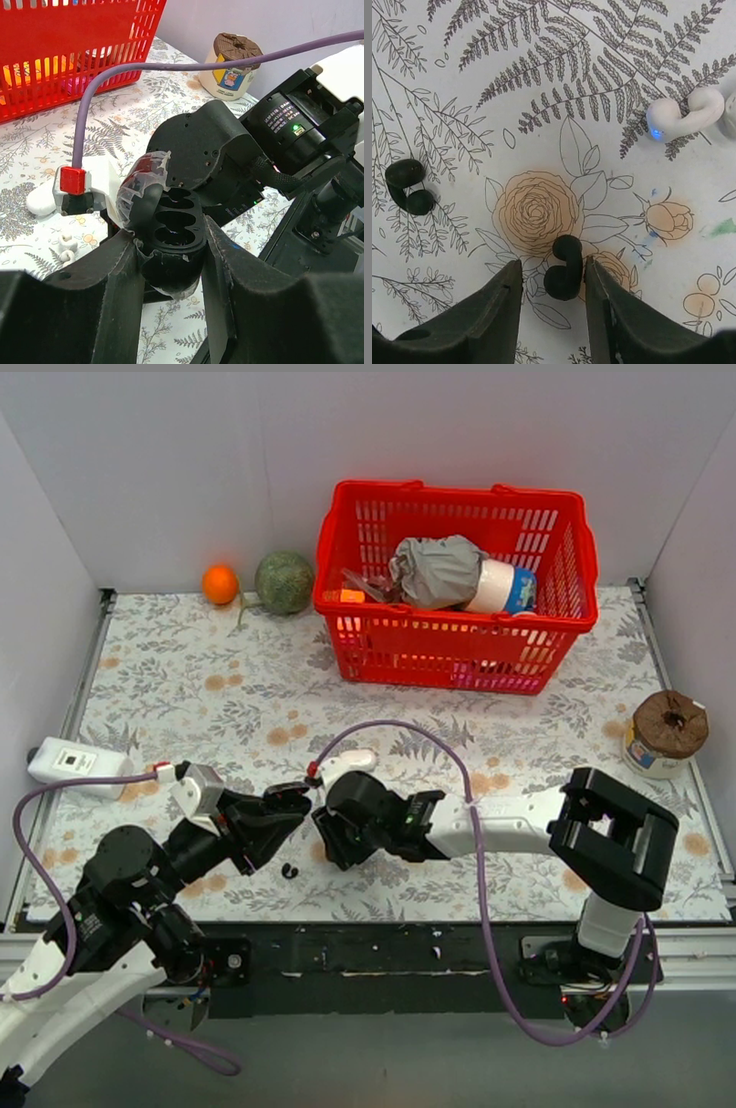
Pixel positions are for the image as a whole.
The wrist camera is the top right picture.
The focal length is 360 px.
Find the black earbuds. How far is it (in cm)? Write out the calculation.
Position in the image: (564, 270)
Edges: (558, 299), (571, 236)
Span in the image = √((571 − 558)² + (299 − 236)²) = 64 px
Actual span ≈ 3.0 cm
Depth = focal length × actual span ÷ span in the image = 360 × 3.0 ÷ 64 = 16.9 cm
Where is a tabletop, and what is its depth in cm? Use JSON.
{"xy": [702, 300], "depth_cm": 15.2}
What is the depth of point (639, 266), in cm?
15.5
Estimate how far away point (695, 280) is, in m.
0.151
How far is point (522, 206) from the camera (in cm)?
16.3
